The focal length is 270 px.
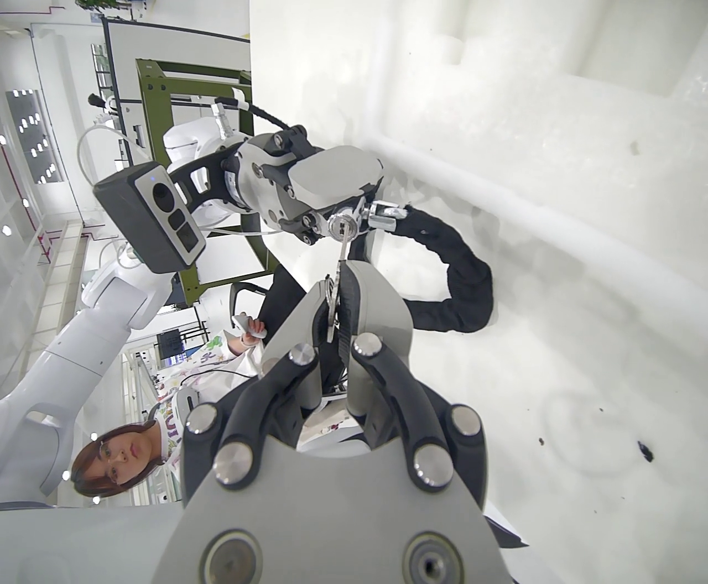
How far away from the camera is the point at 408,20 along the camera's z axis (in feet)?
0.559

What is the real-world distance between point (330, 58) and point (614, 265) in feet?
1.083

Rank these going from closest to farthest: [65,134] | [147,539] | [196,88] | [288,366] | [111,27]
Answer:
1. [288,366]
2. [147,539]
3. [196,88]
4. [111,27]
5. [65,134]

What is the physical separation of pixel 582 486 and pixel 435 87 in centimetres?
32.5

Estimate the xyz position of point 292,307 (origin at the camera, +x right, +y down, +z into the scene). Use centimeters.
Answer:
(-15.7, 7.2, 80.6)

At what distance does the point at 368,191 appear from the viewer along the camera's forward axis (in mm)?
151

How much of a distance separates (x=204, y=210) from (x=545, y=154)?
0.270 m

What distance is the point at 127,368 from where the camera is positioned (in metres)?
4.703

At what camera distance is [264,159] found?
7.30 inches

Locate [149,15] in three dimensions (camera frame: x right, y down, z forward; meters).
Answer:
(-2.423, -3.374, 2.924)

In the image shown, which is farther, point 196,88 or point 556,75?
point 196,88

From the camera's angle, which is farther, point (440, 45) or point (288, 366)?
point (440, 45)

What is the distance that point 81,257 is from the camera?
4813mm

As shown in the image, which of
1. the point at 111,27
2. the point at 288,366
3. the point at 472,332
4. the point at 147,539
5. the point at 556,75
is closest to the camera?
the point at 288,366

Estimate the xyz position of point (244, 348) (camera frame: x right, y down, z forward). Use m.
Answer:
(-0.373, 0.241, 0.981)

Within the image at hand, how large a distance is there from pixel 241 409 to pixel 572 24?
21.0 cm

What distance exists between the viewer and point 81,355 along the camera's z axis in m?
0.359

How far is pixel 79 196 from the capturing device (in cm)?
472.0

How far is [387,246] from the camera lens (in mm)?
304

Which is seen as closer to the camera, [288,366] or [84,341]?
[288,366]

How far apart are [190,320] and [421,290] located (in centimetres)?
598.4

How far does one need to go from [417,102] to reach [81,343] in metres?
0.517

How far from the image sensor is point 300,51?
1.057 feet
